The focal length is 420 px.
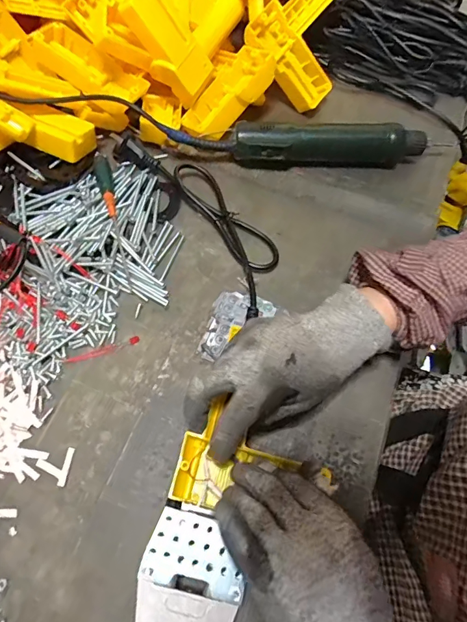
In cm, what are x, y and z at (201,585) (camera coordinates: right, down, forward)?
(-2.1, 18.0, 28.7)

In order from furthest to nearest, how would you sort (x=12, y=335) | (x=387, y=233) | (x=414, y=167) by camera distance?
(x=414, y=167) → (x=387, y=233) → (x=12, y=335)

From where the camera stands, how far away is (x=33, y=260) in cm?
39.2

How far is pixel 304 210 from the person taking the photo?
17.63 inches

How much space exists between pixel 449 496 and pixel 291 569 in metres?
0.15

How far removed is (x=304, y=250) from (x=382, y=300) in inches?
4.57

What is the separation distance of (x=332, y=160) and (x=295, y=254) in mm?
126

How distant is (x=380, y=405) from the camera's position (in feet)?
1.22

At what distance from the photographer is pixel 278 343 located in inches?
12.38

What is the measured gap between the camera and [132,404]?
0.36 meters

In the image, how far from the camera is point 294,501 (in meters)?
0.27

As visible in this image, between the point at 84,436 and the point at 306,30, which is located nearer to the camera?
the point at 84,436

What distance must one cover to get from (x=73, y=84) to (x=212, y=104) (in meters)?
0.15

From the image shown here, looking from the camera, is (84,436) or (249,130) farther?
(249,130)

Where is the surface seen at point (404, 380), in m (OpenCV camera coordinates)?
(0.236, 0.095, 0.585)

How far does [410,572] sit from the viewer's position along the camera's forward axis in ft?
1.36

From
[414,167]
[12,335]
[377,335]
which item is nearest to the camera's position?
[377,335]

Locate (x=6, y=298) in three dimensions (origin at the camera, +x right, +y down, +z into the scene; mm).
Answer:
(-205, -12, 377)

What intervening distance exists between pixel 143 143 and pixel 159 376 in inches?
10.45

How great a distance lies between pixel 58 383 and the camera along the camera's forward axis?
36.3cm

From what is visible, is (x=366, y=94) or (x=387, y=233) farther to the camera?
(x=366, y=94)

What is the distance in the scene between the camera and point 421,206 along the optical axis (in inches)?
17.87

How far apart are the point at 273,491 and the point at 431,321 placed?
6.96 inches
